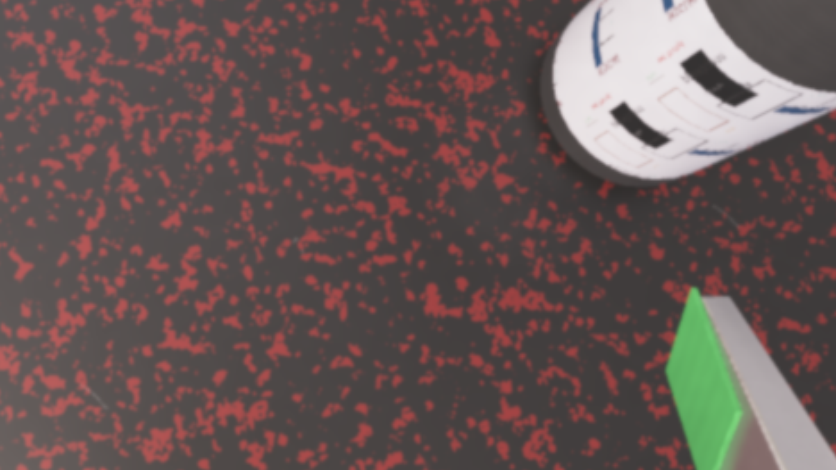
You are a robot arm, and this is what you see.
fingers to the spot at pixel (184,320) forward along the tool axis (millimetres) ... 154
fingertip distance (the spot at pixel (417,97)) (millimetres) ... 270
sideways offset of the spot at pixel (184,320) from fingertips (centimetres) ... 4.3 left
